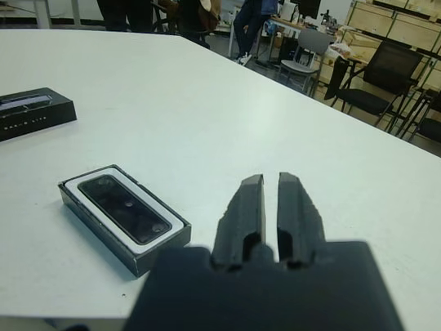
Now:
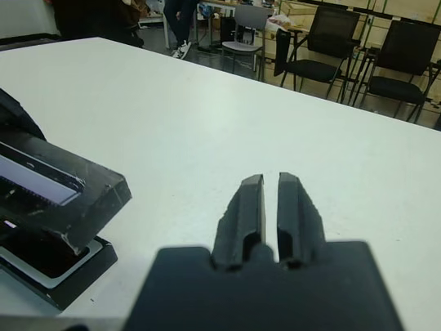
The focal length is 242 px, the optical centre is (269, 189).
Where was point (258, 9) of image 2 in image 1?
[321, 35]
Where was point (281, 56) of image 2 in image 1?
[335, 82]
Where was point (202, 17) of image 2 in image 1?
[265, 34]
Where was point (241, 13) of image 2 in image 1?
[304, 36]
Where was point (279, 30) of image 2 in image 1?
[339, 58]
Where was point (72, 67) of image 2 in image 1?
[156, 59]
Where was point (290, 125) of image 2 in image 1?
[350, 151]
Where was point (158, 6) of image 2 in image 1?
[229, 17]
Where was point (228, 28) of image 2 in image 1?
[288, 47]
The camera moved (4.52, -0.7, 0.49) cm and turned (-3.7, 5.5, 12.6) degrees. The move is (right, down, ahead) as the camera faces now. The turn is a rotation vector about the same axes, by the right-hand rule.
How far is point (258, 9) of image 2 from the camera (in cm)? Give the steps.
Match in image 1: (321, 35)
Lens distortion: small
With the camera's turn undone = (321, 35) rotated by (3.7, -5.5, -12.6) degrees = (262, 8)
Parallax in x = 262 − 258 = 4 px, too small to triangulate
Depth ≈ 250.6 cm
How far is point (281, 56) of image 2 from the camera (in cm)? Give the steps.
Match in image 1: (335, 82)
Lens distortion: small
With the camera's turn undone = (335, 82) rotated by (3.7, -5.5, -12.6) degrees = (286, 55)
Parallax in x = 286 − 281 = 5 px, too small to triangulate
Depth ≈ 229.0 cm
